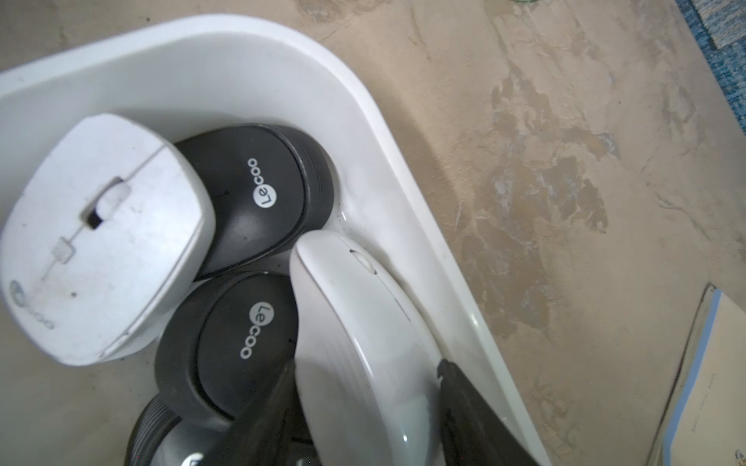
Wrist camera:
displacement to the white mouse at pixel <110, 228>, fingertip origin, gripper axes
Use inches. No need to be exact.
Answer:
3 to the left, 2 up, 1 forward
Are my fingertips within 8.7 inches of the ribbed black mouse at pixel <260, 166>? Write 1 for yes and 0 for no.
Answer:
1
